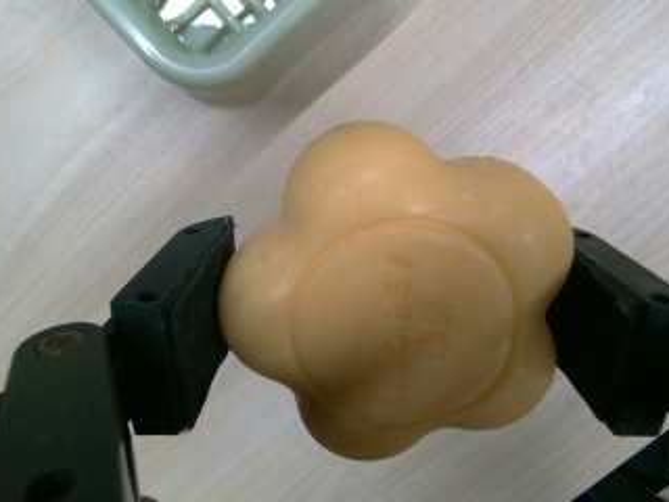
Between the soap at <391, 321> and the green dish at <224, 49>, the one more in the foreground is the soap.
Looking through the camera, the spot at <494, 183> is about 7.7 cm away.
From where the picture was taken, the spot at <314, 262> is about 7.5 cm away.
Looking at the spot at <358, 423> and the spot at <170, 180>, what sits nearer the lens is the spot at <358, 423>.
